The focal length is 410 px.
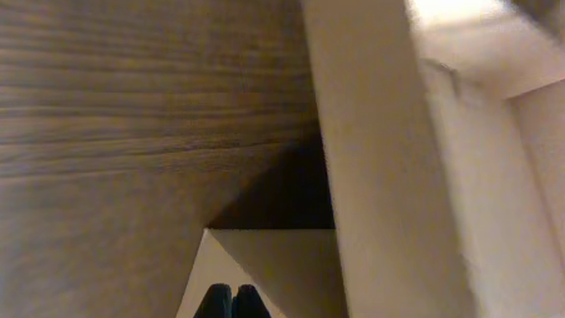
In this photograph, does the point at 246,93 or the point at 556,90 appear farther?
the point at 556,90

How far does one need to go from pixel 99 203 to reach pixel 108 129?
30 millimetres

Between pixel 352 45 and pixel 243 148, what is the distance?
0.074 metres

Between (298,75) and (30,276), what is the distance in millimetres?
139

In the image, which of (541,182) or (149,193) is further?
(541,182)

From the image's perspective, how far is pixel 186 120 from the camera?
161 mm

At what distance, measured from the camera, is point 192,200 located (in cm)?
17.8

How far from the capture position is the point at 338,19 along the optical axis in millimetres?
133

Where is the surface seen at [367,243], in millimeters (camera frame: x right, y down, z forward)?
(24, 24, 120)

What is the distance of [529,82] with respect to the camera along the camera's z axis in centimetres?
25.0

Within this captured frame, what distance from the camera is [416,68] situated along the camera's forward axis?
11.5 centimetres

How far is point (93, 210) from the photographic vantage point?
0.497ft

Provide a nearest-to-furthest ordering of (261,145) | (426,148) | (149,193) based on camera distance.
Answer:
(426,148) < (149,193) < (261,145)

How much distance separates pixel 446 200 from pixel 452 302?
2.5 cm

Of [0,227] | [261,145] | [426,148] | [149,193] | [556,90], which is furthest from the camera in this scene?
[556,90]

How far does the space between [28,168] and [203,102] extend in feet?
0.226

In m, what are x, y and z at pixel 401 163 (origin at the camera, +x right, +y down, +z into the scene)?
(0.032, 0.001, 0.116)

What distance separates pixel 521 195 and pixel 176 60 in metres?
0.209

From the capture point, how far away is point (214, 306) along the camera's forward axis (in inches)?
3.07

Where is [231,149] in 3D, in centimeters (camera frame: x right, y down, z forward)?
(-2.3, -0.4, 18.0)

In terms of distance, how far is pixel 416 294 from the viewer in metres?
0.111

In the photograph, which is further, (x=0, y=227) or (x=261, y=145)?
(x=261, y=145)

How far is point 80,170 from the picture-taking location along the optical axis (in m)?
0.143
